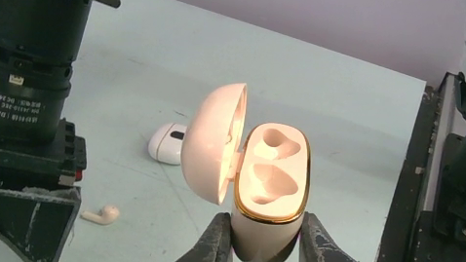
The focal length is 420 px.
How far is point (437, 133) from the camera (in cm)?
57.0
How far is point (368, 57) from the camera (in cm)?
76.3
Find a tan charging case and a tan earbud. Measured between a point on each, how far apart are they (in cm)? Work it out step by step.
Tan charging case: pixel (266, 168), depth: about 13.1 cm
Tan earbud: pixel (105, 216), depth: about 36.1 cm
Difference in the image plane: about 15.0 cm
Depth difference = 36.1 - 13.1 = 23.0 cm
Straight-line distance = sqrt(difference in the image plane^2 + depth difference^2) = sqrt(15.0^2 + 23.0^2) = 27.5 cm
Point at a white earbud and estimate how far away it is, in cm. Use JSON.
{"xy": [166, 140], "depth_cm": 42.8}
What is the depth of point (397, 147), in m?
0.532
